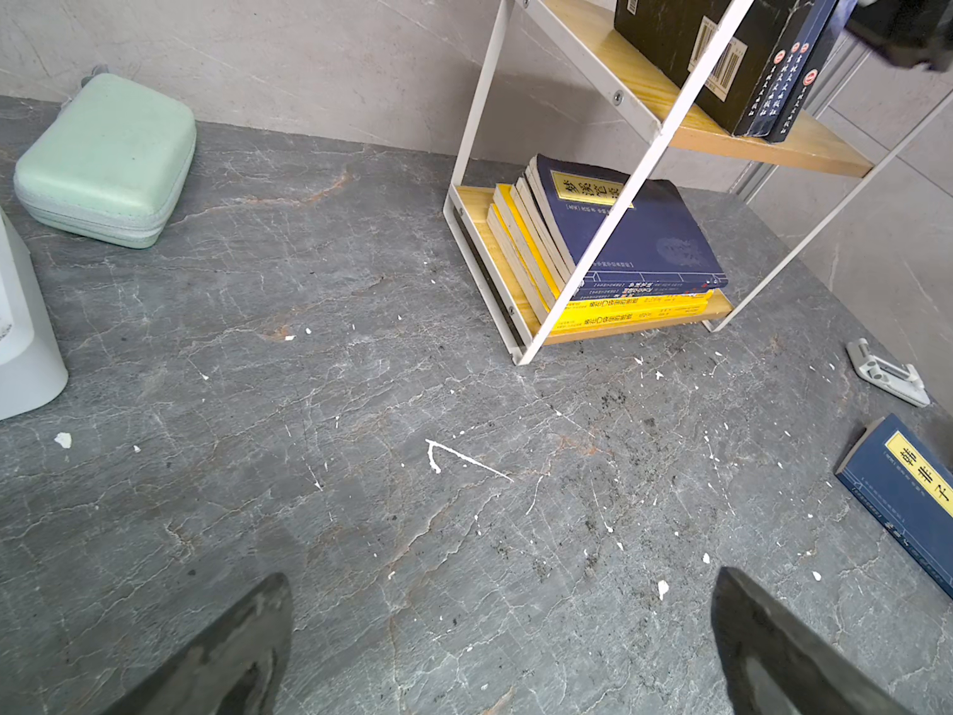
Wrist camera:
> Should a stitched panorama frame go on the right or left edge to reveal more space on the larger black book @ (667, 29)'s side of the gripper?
Right.
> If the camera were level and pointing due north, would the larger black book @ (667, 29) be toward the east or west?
East.
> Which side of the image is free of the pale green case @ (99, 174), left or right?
Right.
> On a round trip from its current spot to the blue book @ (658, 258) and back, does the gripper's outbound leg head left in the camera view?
No.
